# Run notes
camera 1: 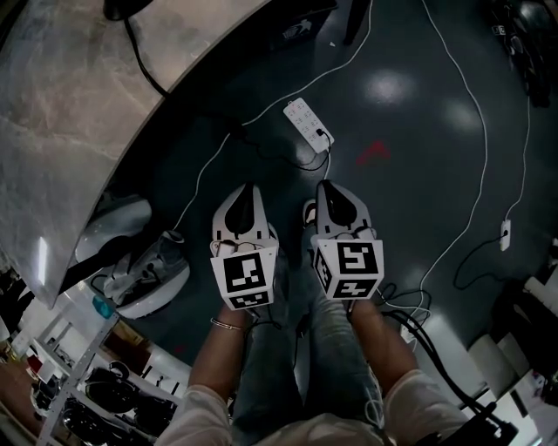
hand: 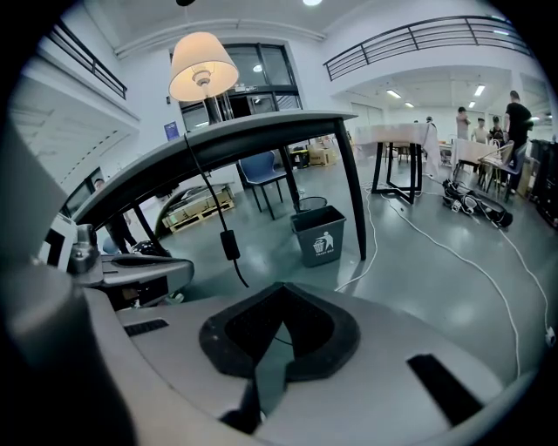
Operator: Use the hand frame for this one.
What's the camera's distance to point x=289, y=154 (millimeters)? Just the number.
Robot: 3987
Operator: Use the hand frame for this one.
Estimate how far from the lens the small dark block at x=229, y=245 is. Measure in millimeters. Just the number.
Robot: 249
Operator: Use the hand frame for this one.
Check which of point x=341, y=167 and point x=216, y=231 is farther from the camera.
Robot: point x=341, y=167
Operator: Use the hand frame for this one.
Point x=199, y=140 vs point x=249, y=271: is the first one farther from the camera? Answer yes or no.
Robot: No
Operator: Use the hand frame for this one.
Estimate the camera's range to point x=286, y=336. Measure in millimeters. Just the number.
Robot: 463
